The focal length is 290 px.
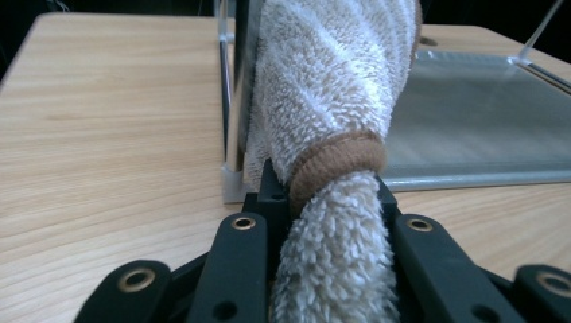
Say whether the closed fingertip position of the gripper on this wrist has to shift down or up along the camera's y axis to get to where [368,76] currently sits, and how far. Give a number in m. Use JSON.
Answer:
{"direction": "up", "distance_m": 0.035}

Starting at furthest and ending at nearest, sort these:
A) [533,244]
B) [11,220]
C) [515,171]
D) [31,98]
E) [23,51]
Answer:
[23,51] → [515,171] → [31,98] → [533,244] → [11,220]

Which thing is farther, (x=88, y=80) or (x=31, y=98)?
(x=88, y=80)

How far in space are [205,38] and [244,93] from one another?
0.29m

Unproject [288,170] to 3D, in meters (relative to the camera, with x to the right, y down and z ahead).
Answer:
(0.001, 0.002, 0.087)

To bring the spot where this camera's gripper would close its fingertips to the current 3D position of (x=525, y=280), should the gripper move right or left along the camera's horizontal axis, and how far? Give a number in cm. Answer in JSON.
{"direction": "right", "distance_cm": 3.9}

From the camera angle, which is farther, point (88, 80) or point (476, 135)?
point (476, 135)

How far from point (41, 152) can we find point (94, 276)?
10.5cm

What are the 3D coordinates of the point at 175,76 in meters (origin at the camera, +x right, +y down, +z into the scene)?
(-0.109, -0.085, 0.286)

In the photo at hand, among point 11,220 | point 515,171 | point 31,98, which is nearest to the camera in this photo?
point 11,220

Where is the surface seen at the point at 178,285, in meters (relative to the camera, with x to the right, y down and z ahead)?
(-0.025, 0.028, 0.066)

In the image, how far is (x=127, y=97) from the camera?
24.7 centimetres

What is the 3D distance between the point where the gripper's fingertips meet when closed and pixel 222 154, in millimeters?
116

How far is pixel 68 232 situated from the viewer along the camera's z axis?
151mm

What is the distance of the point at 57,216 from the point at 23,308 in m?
0.05

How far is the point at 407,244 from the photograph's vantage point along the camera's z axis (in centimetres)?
6.6

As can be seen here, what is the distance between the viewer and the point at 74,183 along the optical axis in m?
0.17

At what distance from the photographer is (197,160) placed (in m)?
0.20

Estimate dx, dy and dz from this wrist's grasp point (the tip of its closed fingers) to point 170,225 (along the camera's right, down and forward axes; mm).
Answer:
(-74, 28, 50)

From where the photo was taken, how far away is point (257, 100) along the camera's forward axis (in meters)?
0.12

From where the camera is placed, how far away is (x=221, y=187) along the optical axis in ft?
0.62

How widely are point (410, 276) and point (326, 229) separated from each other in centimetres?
2.1

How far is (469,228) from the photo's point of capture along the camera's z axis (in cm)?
19.5

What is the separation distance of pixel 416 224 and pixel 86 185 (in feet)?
0.60

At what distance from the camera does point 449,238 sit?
0.224ft

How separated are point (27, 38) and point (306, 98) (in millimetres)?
359

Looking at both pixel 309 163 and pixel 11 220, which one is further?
pixel 11 220
